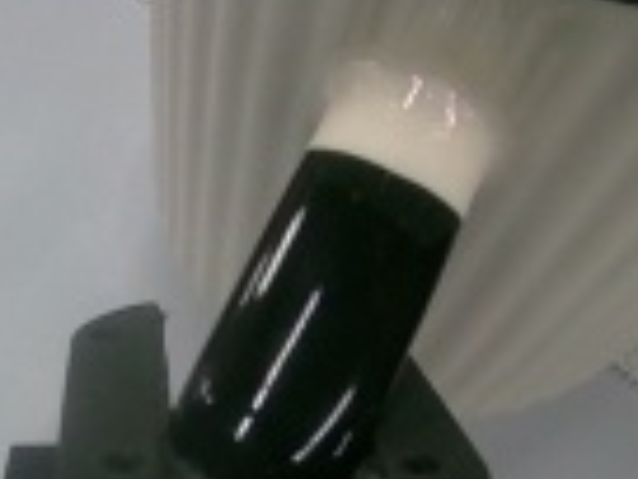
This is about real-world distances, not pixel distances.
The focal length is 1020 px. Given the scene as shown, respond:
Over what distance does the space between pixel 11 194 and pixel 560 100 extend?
13.0cm

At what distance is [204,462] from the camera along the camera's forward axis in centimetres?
7.5

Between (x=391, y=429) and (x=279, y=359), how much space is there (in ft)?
0.048

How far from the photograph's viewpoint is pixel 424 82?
7.6cm

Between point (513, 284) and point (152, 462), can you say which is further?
point (513, 284)

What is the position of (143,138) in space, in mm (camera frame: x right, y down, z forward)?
(-35, -20, 202)

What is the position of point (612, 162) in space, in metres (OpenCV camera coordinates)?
(0.025, -0.007, 0.098)

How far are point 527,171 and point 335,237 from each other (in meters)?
0.035

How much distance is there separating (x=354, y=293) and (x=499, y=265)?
4.7 centimetres

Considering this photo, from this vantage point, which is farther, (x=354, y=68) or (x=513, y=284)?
(x=513, y=284)

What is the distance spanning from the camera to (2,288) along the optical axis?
0.596ft

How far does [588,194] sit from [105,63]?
0.130 m

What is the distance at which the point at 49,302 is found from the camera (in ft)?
0.597

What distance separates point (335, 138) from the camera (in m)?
0.076

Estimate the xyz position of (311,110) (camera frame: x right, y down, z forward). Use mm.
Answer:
(-1, -10, 86)

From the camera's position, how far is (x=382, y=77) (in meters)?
0.077

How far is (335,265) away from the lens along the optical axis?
72 millimetres

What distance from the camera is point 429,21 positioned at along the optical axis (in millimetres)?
72

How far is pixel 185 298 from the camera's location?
187 millimetres
